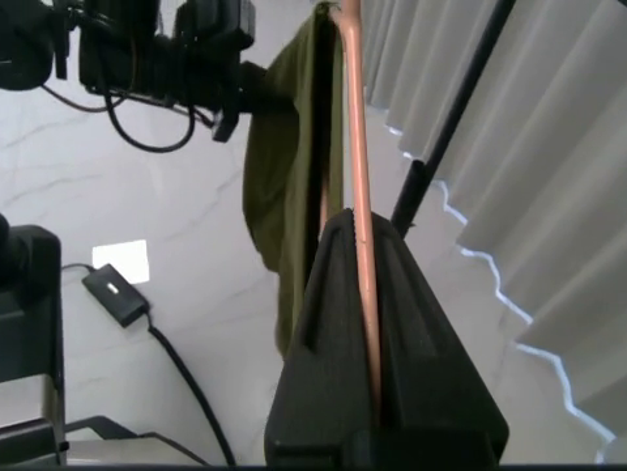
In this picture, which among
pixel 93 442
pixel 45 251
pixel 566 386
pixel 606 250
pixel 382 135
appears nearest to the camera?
pixel 45 251

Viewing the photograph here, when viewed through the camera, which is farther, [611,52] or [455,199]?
[455,199]

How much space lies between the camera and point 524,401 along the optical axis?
1.265 meters

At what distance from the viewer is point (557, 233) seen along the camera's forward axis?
1.241m

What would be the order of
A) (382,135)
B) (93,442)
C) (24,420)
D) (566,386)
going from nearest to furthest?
(24,420) → (93,442) → (566,386) → (382,135)

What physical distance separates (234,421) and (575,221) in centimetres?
110.4

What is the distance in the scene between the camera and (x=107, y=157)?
165.3 cm

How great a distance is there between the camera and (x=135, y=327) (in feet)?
4.155

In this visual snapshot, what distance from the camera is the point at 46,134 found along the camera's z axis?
5.495 ft

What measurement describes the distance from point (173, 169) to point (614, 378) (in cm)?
161.9

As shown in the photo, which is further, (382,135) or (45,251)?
(382,135)

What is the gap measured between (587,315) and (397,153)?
3.353 feet

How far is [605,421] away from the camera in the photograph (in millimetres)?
1185

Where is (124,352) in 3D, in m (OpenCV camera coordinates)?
(-0.539, 0.335, 1.215)

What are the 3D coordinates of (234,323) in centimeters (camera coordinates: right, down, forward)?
(-24.6, 27.6, 132.9)

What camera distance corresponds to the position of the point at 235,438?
44.45 inches

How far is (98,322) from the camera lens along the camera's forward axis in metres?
1.257

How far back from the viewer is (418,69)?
1754 millimetres

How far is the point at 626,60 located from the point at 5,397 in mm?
1314

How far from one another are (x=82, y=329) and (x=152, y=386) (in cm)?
27.5

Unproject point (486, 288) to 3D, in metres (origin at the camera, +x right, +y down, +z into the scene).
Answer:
(0.625, 0.190, 1.507)

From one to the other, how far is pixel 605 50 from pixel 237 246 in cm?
120.9

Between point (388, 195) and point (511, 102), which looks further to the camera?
point (388, 195)
